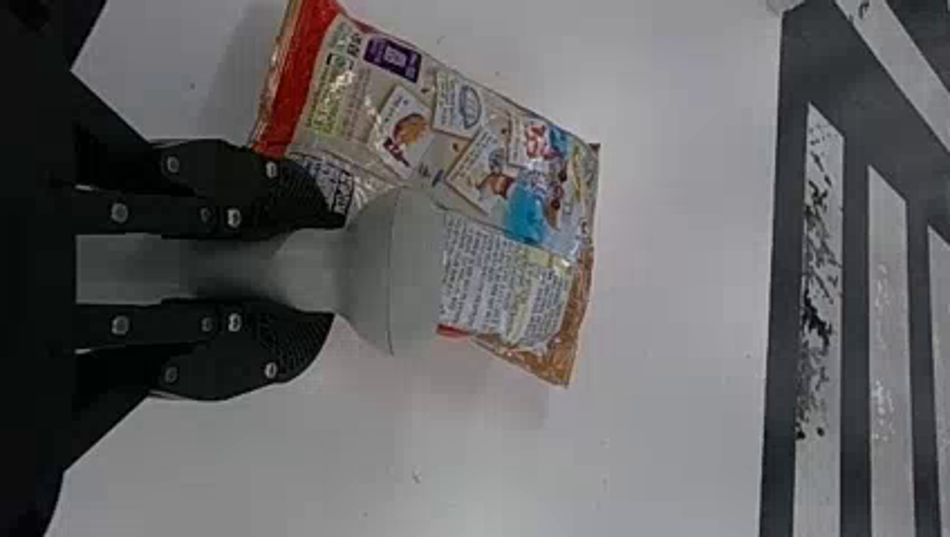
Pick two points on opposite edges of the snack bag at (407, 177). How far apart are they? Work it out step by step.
Physical size ≈ 20.9 cm
Edges: (264, 97), (590, 280)
Size in pixels = √((590 − 264)² + (280 − 97)²) = 374 px
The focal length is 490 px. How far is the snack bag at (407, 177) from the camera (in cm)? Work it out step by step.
Distance from the camera = focal length × physical size ÷ size in pixels = 490 × 20.9 ÷ 374 = 27.4 cm
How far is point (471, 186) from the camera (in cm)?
27.0
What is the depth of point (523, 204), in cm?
28.3
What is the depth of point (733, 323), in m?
0.481
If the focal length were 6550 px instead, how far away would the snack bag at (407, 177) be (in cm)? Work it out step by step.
Distance from the camera = focal length × physical size ÷ size in pixels = 6550 × 20.9 ÷ 374 = 366.0 cm
